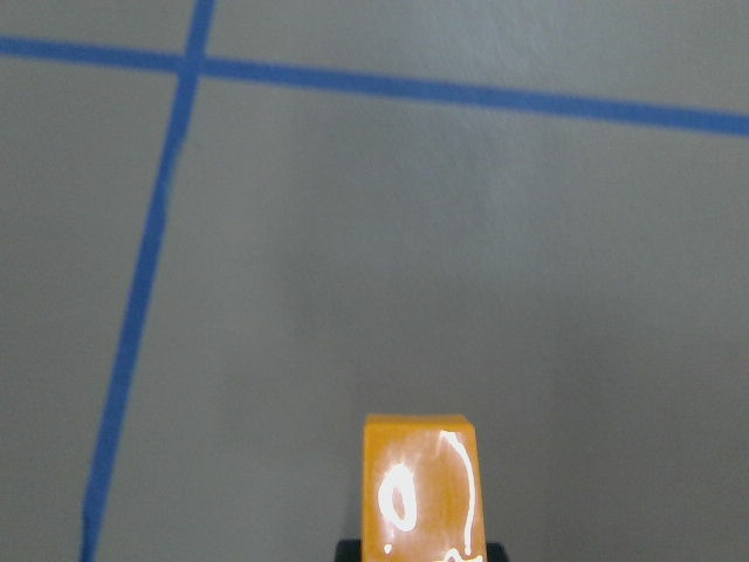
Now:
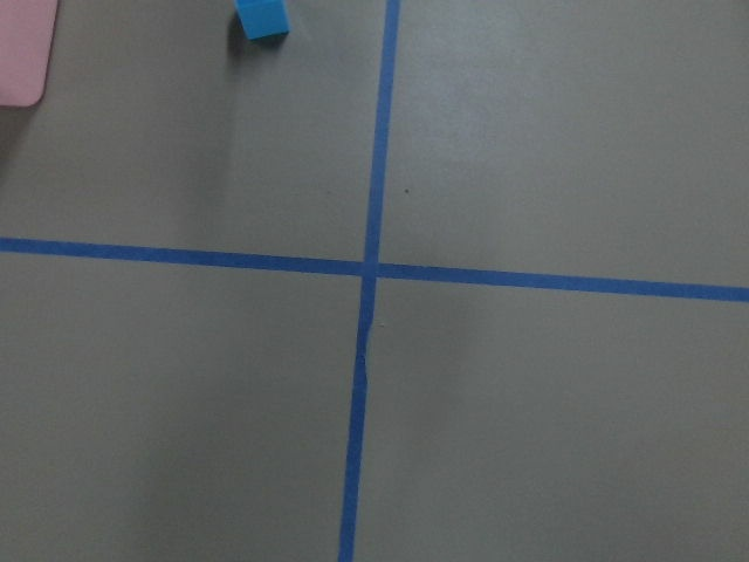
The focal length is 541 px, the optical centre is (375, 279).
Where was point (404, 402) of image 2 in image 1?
[215, 252]
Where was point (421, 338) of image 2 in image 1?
[253, 163]
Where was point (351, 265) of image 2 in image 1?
[167, 57]
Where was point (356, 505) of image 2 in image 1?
[124, 397]
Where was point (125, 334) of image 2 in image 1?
out of view
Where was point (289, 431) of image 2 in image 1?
[45, 283]
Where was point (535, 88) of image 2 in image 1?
out of view
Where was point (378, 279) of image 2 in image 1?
[201, 77]
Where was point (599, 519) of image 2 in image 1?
[501, 453]
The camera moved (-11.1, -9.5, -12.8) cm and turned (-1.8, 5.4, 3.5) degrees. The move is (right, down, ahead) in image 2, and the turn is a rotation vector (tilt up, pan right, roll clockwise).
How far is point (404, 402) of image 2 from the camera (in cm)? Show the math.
Match in image 1: (215, 252)
Lens distortion: small
Corrected for the turn = (215, 252) rotated by (1.8, -5.4, -3.5) degrees = (156, 246)
Parallax in x = 156 - 404 = -248 px
Pixels from centre = 156 - 375 = -219 px
Depth = (focal length * move right - pixels from centre * move ahead) / parallax = (541 * (-11.1) - (-219) * (-12.8)) / (-248) = (-6005.1 - 2803.2) / (-248) = -8808.3 / (-248) = 35.5 cm
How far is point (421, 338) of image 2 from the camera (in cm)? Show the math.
Match in image 1: (253, 163)
Lens distortion: small
Corrected for the turn = (253, 163) rotated by (1.8, -5.4, -3.5) degrees = (189, 151)
Parallax in x = 189 - 421 = -232 px
Pixels from centre = 189 - 375 = -186 px
Depth = (focal length * move right - pixels from centre * move ahead) / parallax = (541 * (-11.1) - (-186) * (-12.8)) / (-232) = (-6005.1 - 2380.8) / (-232) = -8385.9 / (-232) = 36.1 cm
